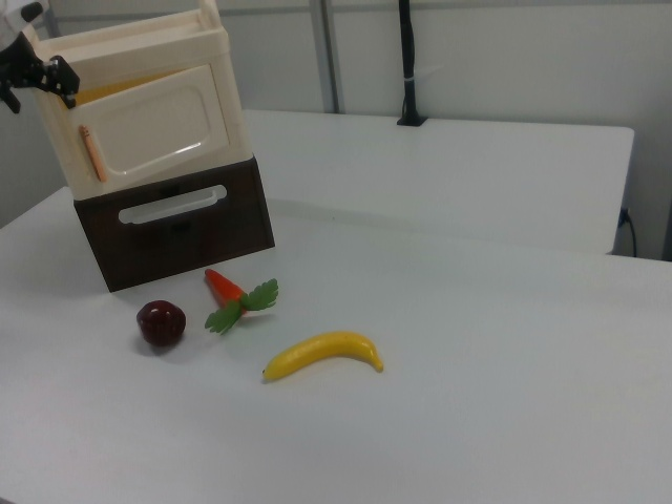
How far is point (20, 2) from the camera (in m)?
0.869
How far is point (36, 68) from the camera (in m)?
0.950
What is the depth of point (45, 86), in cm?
97.7
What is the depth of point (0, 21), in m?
0.850
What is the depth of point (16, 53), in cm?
90.3
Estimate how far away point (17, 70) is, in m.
0.923
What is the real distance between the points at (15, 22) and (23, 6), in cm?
2.4
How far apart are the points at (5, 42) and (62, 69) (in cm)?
9.9
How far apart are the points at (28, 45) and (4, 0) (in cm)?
8.2
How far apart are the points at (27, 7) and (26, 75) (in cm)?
11.6
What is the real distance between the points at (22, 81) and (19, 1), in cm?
13.1
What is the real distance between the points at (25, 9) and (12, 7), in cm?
2.0
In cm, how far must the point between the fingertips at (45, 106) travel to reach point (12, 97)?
5.1
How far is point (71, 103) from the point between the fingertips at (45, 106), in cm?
5.3
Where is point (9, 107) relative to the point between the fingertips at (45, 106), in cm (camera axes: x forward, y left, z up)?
-1.7, 5.0, -0.6
